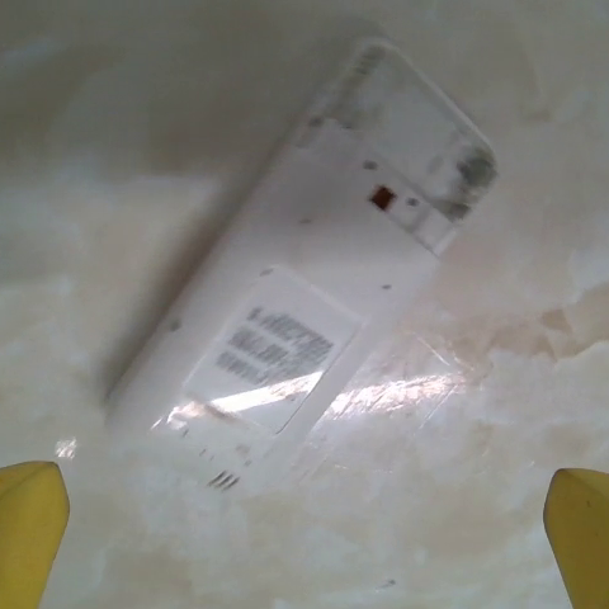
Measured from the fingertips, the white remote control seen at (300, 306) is 0.051m away.
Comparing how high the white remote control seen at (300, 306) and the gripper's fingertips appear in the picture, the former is higher.
